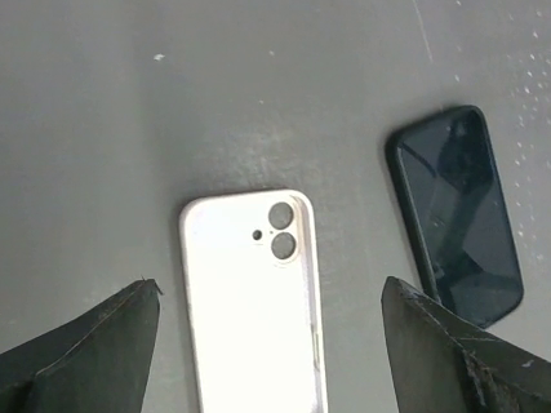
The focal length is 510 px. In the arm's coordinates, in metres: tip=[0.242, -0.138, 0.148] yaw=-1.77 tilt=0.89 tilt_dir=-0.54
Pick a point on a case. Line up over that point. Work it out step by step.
Case: at (252, 318)
Where the gripper would land: (176, 253)
Error right in the picture ~ 0.045 m
Error up in the picture ~ -0.039 m
Picture right, in the arm's axes = (cos(yaw), sin(yaw)) = (cos(-1.77), sin(-1.77)) = (-0.198, -0.980)
Picture up, in the arm's axes = (-sin(yaw), cos(yaw)) = (0.980, -0.198)
Move = error right * picture right + error up * picture up = 0.045 * (-0.198, -0.980) + (-0.039) * (0.980, -0.198) = (-0.047, -0.036) m
New position = tip + move = (0.242, -0.138) + (-0.047, -0.036) = (0.195, -0.174) m
Distance to move = sqrt((-0.047)**2 + (-0.036)**2) = 0.059 m
Lined up before the move (within 0.02 m)? 0.059 >= 0.02, so no
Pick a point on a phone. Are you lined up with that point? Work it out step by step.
Phone: at (454, 214)
Where the gripper would land: (176, 253)
Error right in the picture ~ 0.181 m
Error up in the picture ~ 0.019 m
Picture right, in the arm's axes = (cos(yaw), sin(yaw)) = (cos(-1.77), sin(-1.77)) = (-0.198, -0.980)
Picture up, in the arm's axes = (-sin(yaw), cos(yaw)) = (0.980, -0.198)
Move = error right * picture right + error up * picture up = 0.181 * (-0.198, -0.980) + 0.019 * (0.980, -0.198) = (-0.017, -0.181) m
New position = tip + move = (0.242, -0.138) + (-0.017, -0.181) = (0.225, -0.319) m
Distance to move = sqrt((-0.017)**2 + (-0.181)**2) = 0.182 m
Lined up (within 0.02 m)? 0.182 >= 0.02, so no
